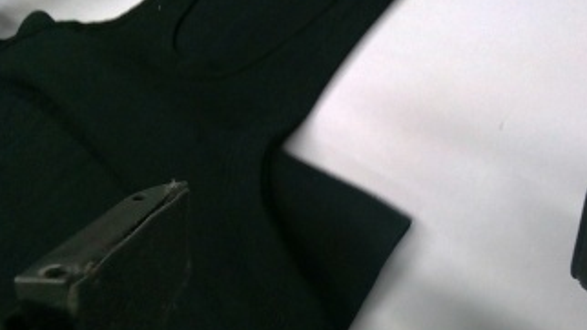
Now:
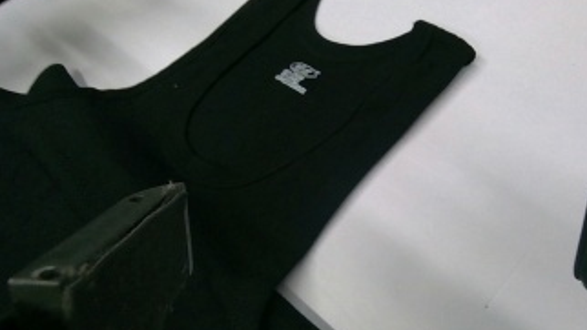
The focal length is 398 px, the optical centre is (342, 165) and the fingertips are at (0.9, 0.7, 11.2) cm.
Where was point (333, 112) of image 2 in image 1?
out of view
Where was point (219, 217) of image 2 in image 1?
[214, 102]
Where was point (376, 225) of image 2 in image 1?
[376, 80]
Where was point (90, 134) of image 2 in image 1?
[77, 58]
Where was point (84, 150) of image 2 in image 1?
[73, 73]
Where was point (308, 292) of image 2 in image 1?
[313, 148]
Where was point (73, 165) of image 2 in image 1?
[63, 89]
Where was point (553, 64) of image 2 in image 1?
out of view
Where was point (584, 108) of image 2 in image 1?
out of view
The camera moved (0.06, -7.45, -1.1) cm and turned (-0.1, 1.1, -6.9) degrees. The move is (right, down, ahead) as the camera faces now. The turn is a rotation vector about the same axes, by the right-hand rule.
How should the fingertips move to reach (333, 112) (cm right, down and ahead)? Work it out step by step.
Same point in image 1: out of view, so can't triangulate
Depth by eye ≈ 26.1 cm
Right of the camera = (x - centre x) × depth / focal length = (333 - 342) × 26.1 / 398 = -0.6 cm
Down from the camera = (y - centre y) × depth / focal length = (112 - 165) × 26.1 / 398 = -3.5 cm
From the fingertips = (right, down, depth) - fingertips = (-0.6, -3.5, 26.1) - (0.9, 0.7, 11.2) = (-1.5, -4.2, 14.9) cm
Between the fingers? no
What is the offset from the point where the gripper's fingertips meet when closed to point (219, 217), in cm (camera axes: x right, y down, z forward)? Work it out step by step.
Same point in image 1: (214, 102)
Lens distortion: small
Without the rotation = (214, 102) rotated by (0.1, -1.1, 6.9) degrees = (214, 85)
Shift in y = 85 - 217 = -132 px
Pixels from centre = 85 - 165 = -80 px
Depth = (focal length × move down - pixels from centre × move ahead) / shift = (398 × (-7.45) - (-80) × (-1.1)) / (-132) = (-2965.1 - 88) / (-132) = -3053.1 / (-132) = 23.1 cm
Right of the camera = (x - centre x) × depth / focal length = (219 - 342) × 23.1 / 398 = -7.1 cm
Down from the camera = (y - centre y) × depth / focal length = (217 - 165) × 23.1 / 398 = 3.0 cm
From the fingertips = (right, down, depth) - fingertips = (-7.1, 3.0, 23.1) - (0.9, 0.7, 11.2) = (-8.0, 2.3, 11.9) cm
Between the fingers? no
